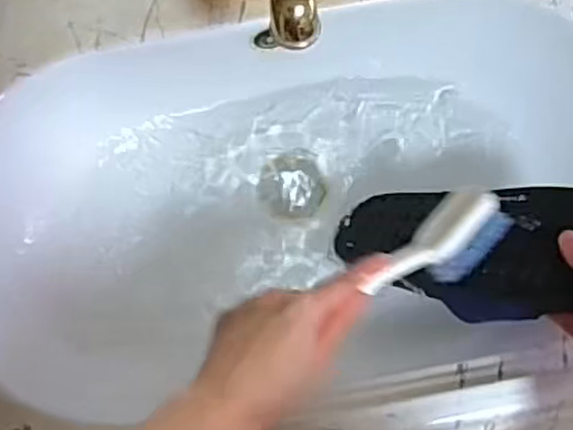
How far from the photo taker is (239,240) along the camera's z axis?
66.6 cm

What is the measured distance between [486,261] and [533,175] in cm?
16.2

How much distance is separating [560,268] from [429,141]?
224 millimetres

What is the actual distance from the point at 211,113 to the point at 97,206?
0.139 metres

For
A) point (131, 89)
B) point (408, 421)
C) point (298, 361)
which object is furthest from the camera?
point (131, 89)

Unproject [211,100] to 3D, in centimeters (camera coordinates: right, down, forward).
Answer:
(-7.1, -10.8, 67.2)

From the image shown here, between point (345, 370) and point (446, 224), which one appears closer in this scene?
point (446, 224)

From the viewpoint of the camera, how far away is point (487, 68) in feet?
2.099

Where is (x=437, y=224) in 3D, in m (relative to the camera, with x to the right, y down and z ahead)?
(0.112, 0.007, 0.526)

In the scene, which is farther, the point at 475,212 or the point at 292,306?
the point at 475,212

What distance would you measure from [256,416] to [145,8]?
338 millimetres

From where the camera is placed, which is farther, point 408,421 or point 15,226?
point 15,226

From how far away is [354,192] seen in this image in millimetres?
649

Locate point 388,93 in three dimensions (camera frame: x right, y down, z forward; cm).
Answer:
(9.8, -11.7, 68.0)

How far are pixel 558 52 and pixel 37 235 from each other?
1.528 feet

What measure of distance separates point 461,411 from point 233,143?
325mm

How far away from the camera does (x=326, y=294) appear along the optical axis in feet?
1.505

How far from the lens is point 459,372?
52.2 cm

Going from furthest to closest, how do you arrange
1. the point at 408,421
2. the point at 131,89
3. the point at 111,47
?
the point at 131,89, the point at 111,47, the point at 408,421

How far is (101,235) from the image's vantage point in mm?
635

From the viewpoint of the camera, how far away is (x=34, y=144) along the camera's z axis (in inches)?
23.39

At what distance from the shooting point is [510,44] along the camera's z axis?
24.17 inches

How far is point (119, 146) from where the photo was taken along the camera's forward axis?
64.9cm
